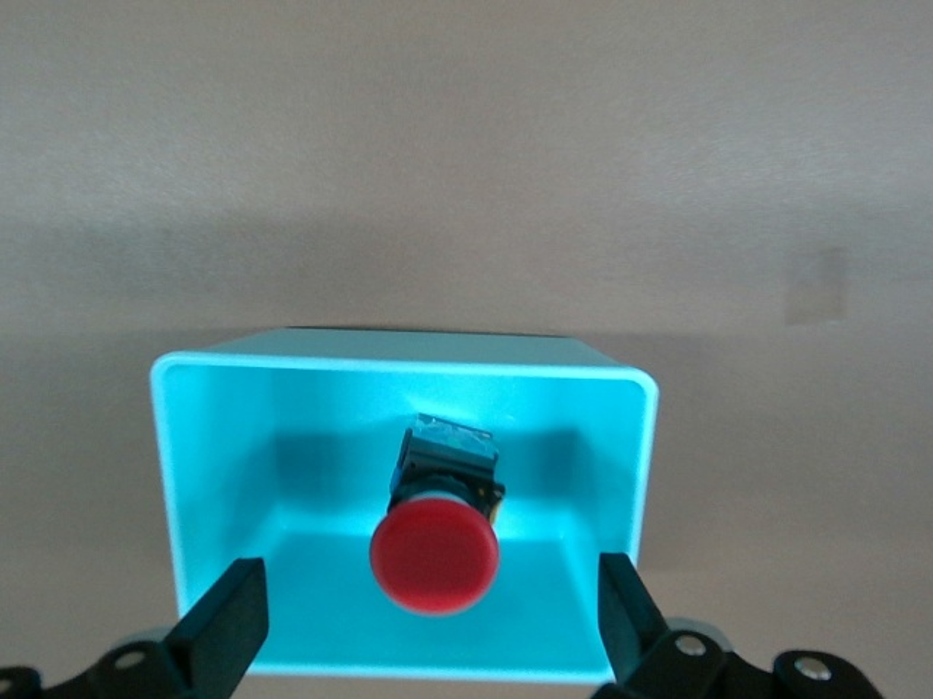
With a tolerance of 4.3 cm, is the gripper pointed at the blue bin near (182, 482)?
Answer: no
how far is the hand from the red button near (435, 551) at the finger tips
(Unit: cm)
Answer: 1.1 cm in a straight line.
